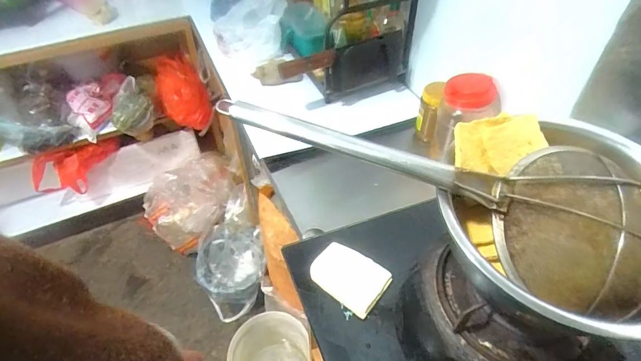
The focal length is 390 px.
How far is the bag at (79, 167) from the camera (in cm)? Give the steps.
Endpoints: (31, 166), (120, 146)
Actual span ≈ 29.3 cm
Span in the image = √((120 - 31)² + (166 - 146)²) = 91 px
Distance from the camera = focal length · actual span / span in the image = 390 · 29.3 / 91 = 125.6 cm
